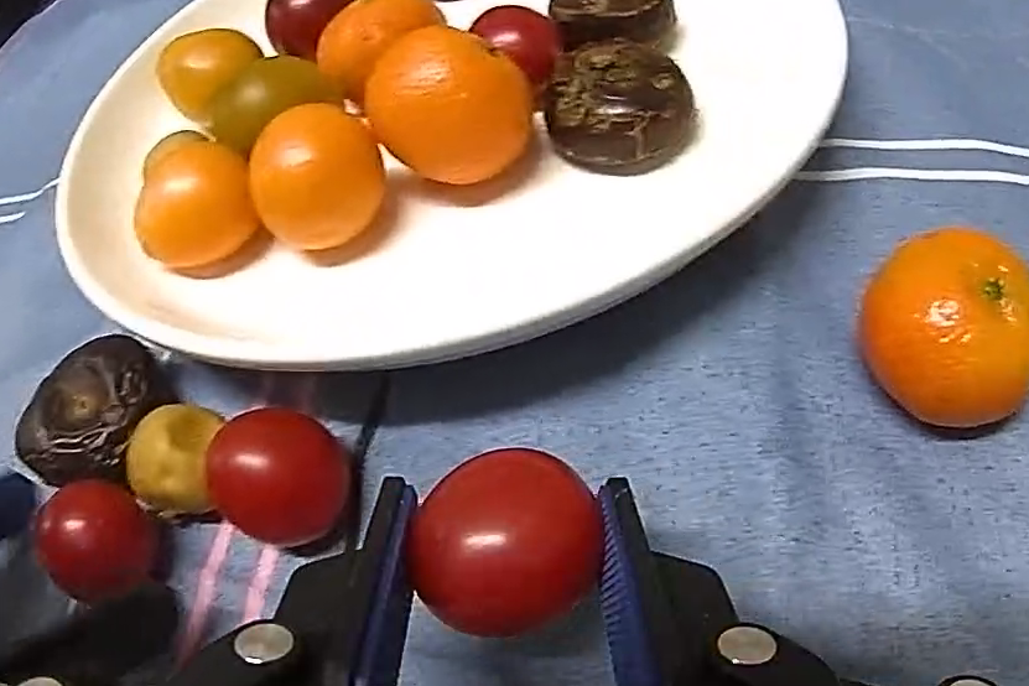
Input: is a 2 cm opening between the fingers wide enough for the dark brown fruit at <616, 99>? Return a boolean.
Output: false
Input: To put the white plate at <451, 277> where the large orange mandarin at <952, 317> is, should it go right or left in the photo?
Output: right
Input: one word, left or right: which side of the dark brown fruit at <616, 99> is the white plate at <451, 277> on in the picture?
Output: left
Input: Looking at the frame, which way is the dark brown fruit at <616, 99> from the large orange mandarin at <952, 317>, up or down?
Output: up
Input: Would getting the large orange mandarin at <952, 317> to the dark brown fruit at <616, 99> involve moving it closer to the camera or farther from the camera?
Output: farther
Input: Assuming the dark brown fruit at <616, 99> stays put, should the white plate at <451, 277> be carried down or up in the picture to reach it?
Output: up
